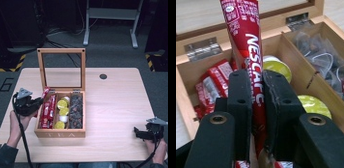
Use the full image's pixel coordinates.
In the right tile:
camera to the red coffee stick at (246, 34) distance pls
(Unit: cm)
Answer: About 10.9 centimeters.
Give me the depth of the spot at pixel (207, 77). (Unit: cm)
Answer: Depth: 23.8 centimeters.
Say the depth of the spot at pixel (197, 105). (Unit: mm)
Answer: Looks like 254 millimeters.
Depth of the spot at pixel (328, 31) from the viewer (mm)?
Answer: Somewhere near 289 millimeters.
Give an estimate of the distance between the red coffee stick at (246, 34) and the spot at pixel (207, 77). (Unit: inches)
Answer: Close to 5.5 inches.
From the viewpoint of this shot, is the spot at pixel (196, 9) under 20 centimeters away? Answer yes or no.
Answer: no
